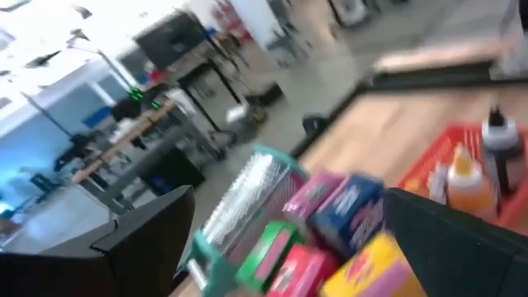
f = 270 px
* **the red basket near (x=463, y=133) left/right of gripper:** Right
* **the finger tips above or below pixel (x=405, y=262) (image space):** Above
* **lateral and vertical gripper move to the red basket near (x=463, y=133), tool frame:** Right: 253 mm, down: 43 mm
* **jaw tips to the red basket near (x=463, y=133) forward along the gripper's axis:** 246 mm
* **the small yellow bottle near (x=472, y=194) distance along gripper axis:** 122 mm
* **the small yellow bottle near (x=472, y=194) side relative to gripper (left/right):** Right
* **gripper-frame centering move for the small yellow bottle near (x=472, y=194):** Right: 181 mm, down: 66 mm
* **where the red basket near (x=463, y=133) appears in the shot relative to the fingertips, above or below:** Above
